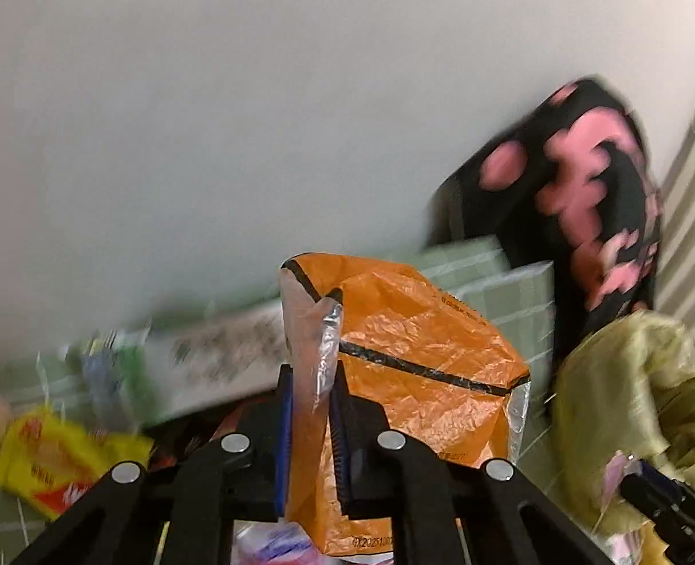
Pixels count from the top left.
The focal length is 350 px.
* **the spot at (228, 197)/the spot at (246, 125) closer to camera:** The spot at (246, 125)
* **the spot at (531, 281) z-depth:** 27.0 centimetres
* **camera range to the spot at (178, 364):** 19.1 centimetres
